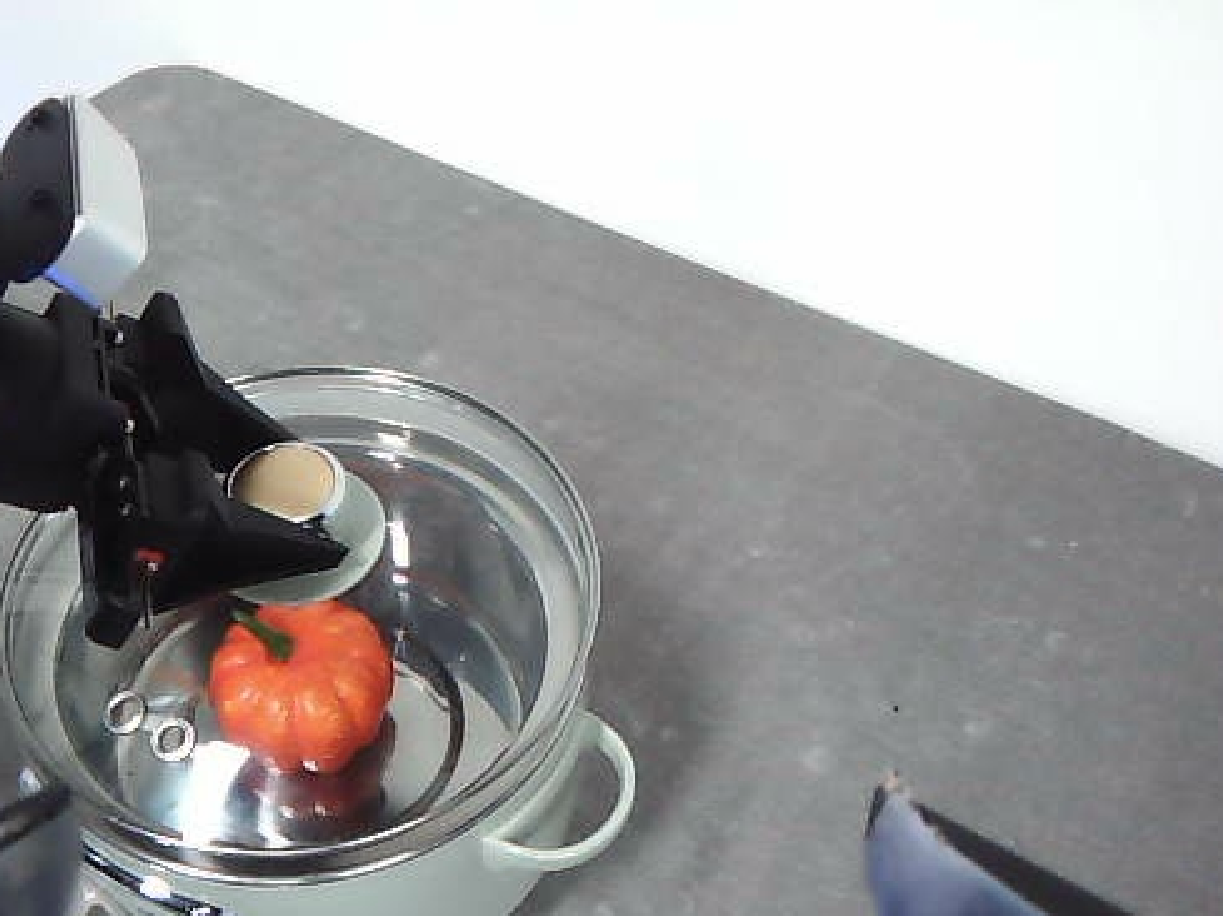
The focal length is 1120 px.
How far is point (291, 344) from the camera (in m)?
0.78
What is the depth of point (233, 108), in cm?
96.5
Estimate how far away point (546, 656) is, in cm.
47.7
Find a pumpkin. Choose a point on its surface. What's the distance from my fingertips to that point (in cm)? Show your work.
Where the fingertips would meet: pixel (476, 814), depth ≈ 13.4 cm
Pumpkin: pixel (298, 676), depth ≈ 48.4 cm
Forward = object depth − fingertip depth = 48.4 − 13.4 = 35.0 cm
Right of the fingertips ≈ -7.7 cm
Down from the fingertips ≈ 0.9 cm
Straight-line distance = √(forward² + right² + down²) = √(35.0² + (-7.7)² + 0.9²) = 35.8 cm
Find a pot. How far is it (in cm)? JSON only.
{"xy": [243, 877], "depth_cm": 39.8}
